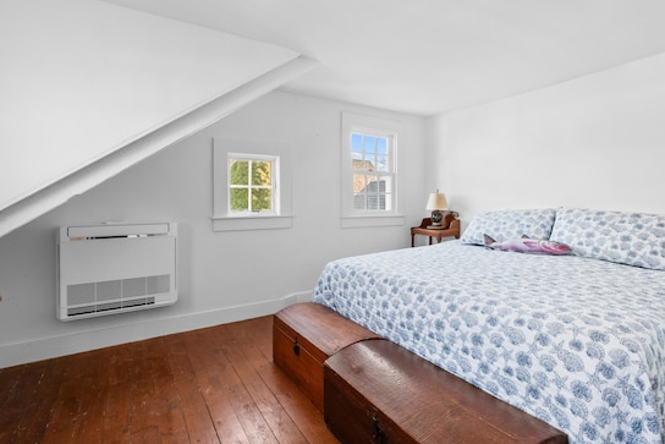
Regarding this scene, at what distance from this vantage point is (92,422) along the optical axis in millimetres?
1867

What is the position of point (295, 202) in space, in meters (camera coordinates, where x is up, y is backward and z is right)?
(0.21, -3.59, -0.38)

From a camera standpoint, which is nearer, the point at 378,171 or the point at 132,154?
the point at 132,154

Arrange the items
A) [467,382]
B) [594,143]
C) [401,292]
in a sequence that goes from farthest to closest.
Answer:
[594,143] → [401,292] → [467,382]

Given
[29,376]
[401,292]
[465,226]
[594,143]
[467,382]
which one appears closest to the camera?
[467,382]

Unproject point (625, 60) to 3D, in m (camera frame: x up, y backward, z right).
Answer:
(1.27, -2.62, 2.30)

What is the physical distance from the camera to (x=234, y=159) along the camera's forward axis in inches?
131

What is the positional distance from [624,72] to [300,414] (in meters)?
3.48

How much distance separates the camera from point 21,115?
164cm

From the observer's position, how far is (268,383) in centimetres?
223

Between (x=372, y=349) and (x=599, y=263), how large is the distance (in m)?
1.79

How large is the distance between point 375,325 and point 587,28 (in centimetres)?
231

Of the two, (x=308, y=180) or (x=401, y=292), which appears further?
(x=308, y=180)

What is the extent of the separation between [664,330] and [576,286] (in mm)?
459

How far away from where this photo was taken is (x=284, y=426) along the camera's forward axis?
5.97ft

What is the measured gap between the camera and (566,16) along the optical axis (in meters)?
1.99

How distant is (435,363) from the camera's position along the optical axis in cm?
172

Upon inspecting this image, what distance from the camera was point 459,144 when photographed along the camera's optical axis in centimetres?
411

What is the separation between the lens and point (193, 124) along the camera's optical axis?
220 cm

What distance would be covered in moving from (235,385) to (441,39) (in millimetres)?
2629

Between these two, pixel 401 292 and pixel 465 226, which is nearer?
pixel 401 292

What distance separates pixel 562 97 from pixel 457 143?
1195mm

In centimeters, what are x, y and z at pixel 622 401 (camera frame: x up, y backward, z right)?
(-60, -115, 97)
